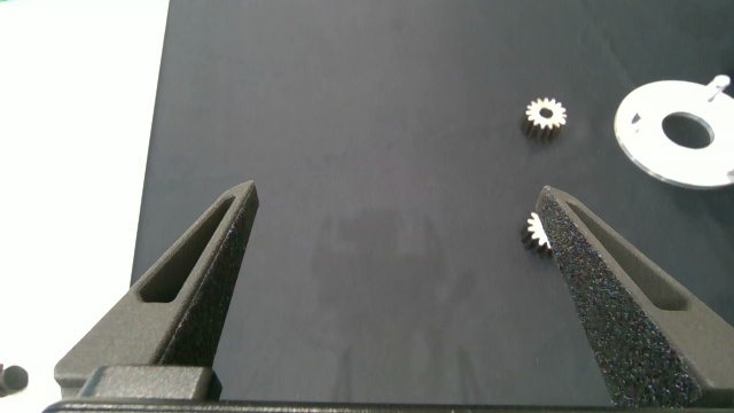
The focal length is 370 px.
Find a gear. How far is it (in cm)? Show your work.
Pixel: (544, 122)
Endpoints: (541, 139), (548, 99)
Size in the image = sqrt((548 - 541)^2 + (139 - 99)^2) = 41 px
Real size ≈ 4.6 cm
Distance = focal length * real size / size in the image = 370 * 4.6 / 41 = 41.5 cm
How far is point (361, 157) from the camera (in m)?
0.429
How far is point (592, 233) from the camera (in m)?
0.104
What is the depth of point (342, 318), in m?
0.352
